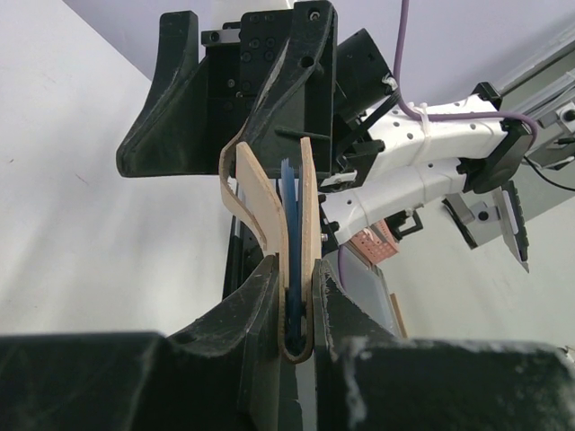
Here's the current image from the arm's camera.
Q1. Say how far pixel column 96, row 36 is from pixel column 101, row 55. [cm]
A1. ~4.2 cm.

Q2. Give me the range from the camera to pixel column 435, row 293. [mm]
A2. ~2468 mm.

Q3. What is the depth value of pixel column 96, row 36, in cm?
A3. ~62.0 cm.

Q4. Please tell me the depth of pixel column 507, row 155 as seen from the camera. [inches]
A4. ~17.6 in.

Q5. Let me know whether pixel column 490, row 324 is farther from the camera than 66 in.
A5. Yes.

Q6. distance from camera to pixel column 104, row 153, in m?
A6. ~0.489 m.

